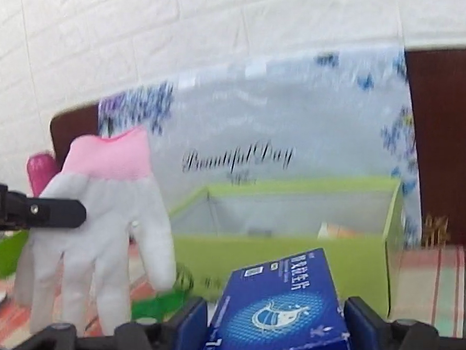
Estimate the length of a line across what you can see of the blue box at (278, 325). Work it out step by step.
Actual span ≈ 4.4 cm
Endpoints: (207, 339), (341, 313)
Span in pixels = sqrt((341 - 207)^2 + (339 - 313)^2) = 136 px
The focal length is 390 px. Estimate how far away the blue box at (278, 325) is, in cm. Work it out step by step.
Depth = focal length * actual span / span in pixels = 390 * 4.4 / 136 = 12.6 cm
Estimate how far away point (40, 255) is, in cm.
21.5
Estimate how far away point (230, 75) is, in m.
0.492
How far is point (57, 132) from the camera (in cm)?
66.5
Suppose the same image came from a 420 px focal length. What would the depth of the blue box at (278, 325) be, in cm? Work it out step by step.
Depth = focal length * actual span / span in pixels = 420 * 4.4 / 136 = 13.6 cm
